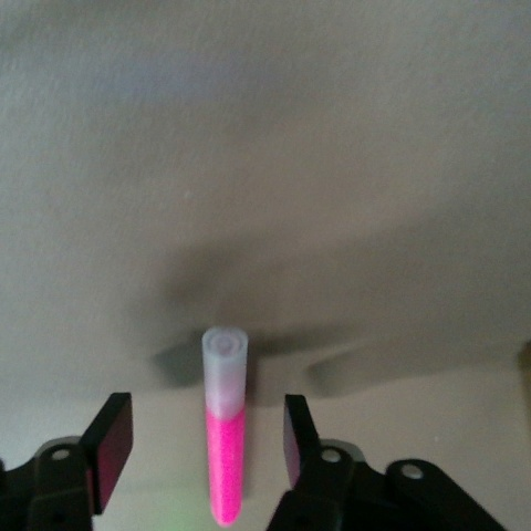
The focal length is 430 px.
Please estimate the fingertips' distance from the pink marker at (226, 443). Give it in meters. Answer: 0.014 m
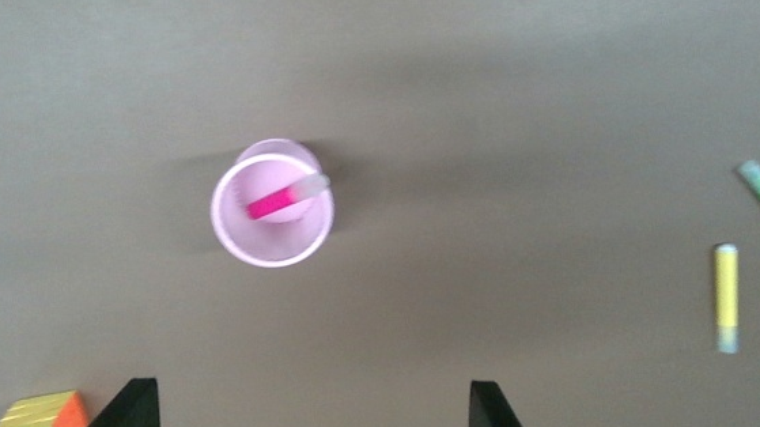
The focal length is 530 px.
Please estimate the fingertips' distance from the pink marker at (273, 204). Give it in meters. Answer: 0.291 m
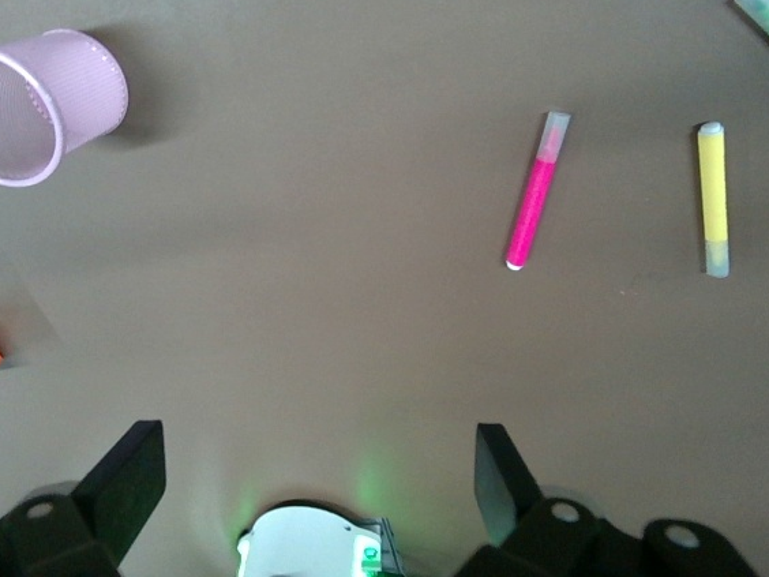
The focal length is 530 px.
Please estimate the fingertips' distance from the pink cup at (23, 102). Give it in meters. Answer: 0.387 m
